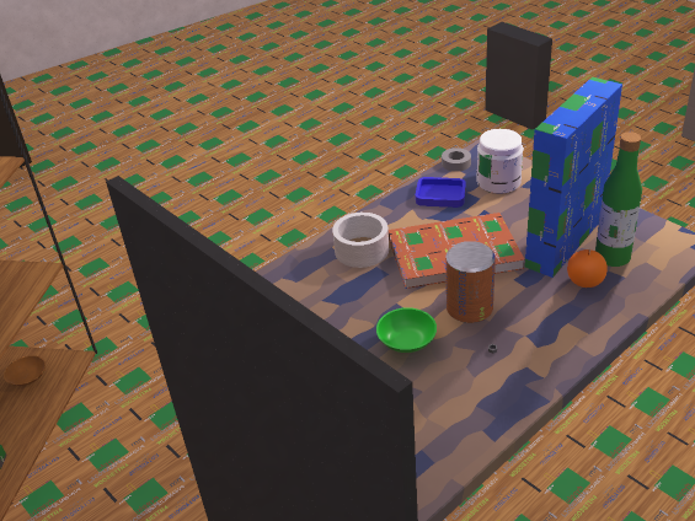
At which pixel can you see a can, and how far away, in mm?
(470, 282), 1243 mm

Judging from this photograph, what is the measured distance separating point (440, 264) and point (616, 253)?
11.40 inches

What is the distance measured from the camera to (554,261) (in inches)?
52.97

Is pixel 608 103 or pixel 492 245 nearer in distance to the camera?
pixel 608 103

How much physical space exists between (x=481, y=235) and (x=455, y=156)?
282mm

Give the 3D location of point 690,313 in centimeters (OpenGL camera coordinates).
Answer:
(96.4, -15.0, -231.6)

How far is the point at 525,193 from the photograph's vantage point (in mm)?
1561

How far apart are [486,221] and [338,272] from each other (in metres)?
0.277

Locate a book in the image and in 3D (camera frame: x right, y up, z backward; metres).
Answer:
[437, 237], at (0.155, 0.039, -1.442)

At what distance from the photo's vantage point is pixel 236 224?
281.5 cm

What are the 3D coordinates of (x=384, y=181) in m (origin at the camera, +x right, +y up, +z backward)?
(0.130, 0.279, -2.953)

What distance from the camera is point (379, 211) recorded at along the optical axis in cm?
154.9

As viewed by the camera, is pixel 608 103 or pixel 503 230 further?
pixel 503 230

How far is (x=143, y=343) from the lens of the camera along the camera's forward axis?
2399mm

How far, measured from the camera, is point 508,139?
60.20 inches

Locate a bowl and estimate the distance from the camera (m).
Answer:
(406,329), 1.294 m

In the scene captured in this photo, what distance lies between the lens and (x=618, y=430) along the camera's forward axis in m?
2.022

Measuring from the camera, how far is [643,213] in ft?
4.878

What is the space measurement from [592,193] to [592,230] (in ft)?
0.307
